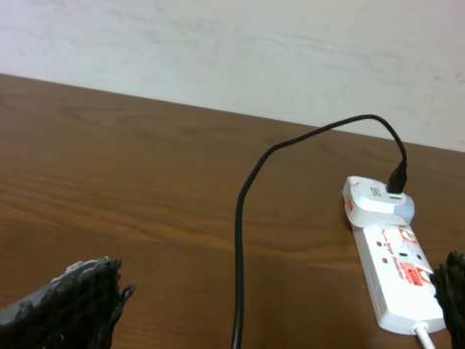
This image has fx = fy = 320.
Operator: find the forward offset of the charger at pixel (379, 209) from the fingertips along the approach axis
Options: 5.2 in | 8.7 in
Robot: 8.7 in
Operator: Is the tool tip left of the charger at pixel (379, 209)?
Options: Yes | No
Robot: Yes
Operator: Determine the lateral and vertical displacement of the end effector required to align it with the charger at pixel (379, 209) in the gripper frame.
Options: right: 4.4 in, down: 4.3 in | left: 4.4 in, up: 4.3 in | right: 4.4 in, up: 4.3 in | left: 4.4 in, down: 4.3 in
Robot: right: 4.4 in, down: 4.3 in
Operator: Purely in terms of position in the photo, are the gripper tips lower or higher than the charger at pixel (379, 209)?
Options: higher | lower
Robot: lower
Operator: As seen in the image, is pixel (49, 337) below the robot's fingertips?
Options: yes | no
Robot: yes
